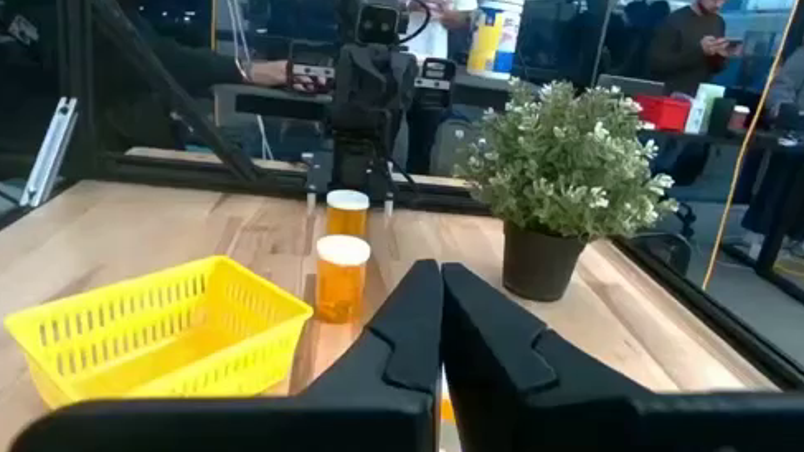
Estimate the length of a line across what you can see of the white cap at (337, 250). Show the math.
Actual size ≈ 4.5 cm
Edges: (317, 250), (370, 250)
Apparent size = 370 − 317 = 53 px
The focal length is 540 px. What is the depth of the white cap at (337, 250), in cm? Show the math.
Distance = focal length × actual size / apparent size = 540 × 4.5 / 53 = 45.8 cm
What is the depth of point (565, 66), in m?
3.401
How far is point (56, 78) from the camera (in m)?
0.682
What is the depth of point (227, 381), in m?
0.318
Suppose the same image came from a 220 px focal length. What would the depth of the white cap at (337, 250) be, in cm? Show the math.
Distance = focal length × actual size / apparent size = 220 × 4.5 / 53 = 18.7 cm
